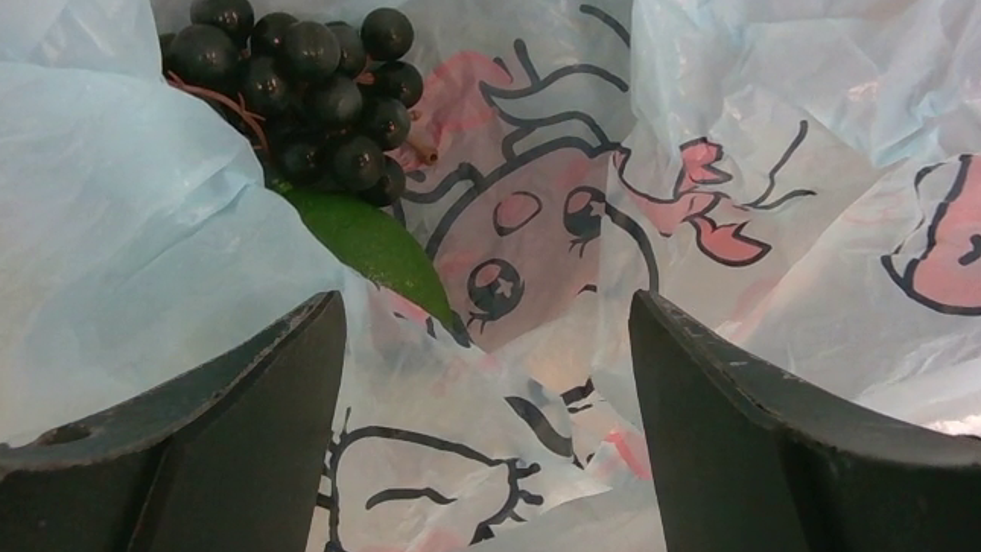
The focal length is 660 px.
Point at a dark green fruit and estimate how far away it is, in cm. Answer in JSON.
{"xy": [388, 28], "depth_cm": 22.9}
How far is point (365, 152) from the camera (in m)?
0.21
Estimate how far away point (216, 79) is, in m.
0.19
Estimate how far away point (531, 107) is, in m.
0.27
